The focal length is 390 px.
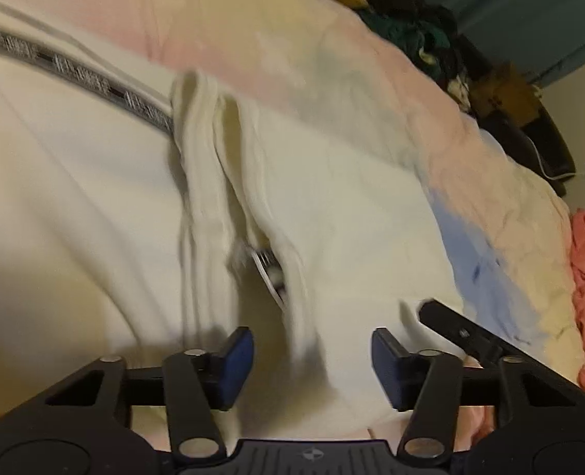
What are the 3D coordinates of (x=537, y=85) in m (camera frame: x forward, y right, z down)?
(1.799, 1.433, -0.907)

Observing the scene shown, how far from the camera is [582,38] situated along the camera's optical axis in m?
1.477

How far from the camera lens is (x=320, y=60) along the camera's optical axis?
1.451ft

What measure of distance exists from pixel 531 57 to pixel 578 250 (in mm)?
1346

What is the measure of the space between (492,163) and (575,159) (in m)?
1.335

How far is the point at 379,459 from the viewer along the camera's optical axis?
57mm

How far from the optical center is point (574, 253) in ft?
3.000

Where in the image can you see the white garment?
(52, 204)

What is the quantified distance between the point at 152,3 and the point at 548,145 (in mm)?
1867

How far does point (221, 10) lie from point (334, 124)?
0.180m

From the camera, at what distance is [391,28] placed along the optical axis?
1.135 metres

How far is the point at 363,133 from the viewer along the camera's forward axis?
434mm

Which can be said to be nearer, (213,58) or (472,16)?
(213,58)

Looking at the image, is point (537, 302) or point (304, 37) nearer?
point (304, 37)

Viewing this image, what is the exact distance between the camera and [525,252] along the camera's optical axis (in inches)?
26.52

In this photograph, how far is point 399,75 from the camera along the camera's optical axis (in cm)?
55.7

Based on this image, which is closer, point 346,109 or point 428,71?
point 346,109

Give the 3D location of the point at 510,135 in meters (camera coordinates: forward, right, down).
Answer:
(1.190, 0.780, -0.372)
